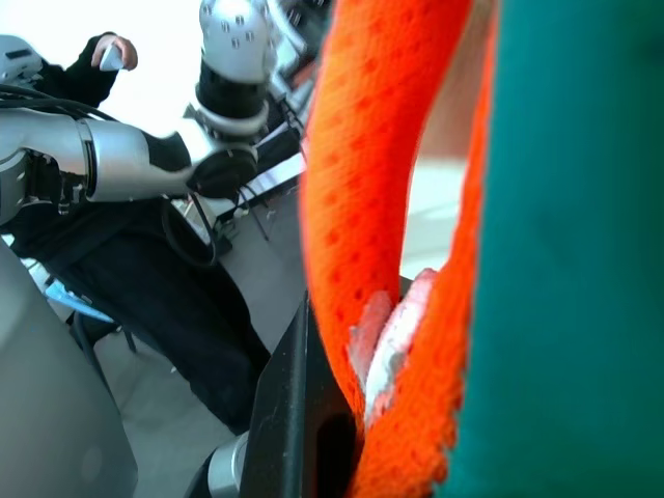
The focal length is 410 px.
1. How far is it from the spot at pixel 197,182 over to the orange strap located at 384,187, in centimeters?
33.4
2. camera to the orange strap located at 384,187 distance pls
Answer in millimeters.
61
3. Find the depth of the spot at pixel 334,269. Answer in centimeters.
6.1
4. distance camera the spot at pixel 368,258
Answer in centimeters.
6.1
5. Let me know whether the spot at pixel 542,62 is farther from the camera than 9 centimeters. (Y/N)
N
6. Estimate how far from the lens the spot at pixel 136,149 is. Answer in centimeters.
33.4
